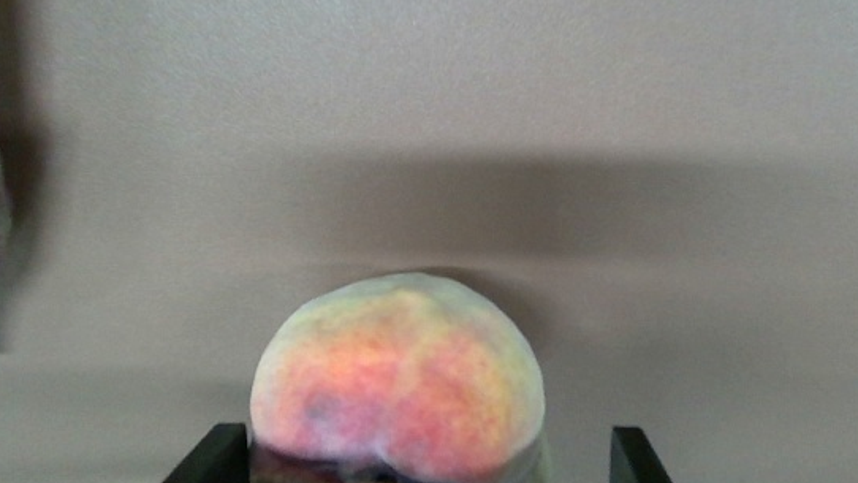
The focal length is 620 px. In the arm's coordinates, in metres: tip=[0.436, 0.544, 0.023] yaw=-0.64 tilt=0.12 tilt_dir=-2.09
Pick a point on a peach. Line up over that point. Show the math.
Peach: pixel (401, 372)
Spot straight below the gripper: (437, 440)
Gap right in the picture ≈ -0.007 m
Gap up in the picture ≈ 0.030 m
Picture right, in the arm's axes = (cos(yaw), sin(yaw)) = (cos(-0.64), sin(-0.64)) = (0.802, -0.597)
Picture up, in the arm's axes = (-sin(yaw), cos(yaw)) = (0.597, 0.802)
Move = gap right × picture right + gap up × picture up = -0.007 × (0.802, -0.597) + 0.030 × (0.597, 0.802) = (0.012, 0.028) m
New position = tip + move = (0.436, 0.544) + (0.012, 0.028) = (0.448, 0.572) m
Distance to move = √(0.012² + 0.028²) = 0.030 m
Lined up before moving (within 0.02 m)? 0.030 ≥ 0.02, so no
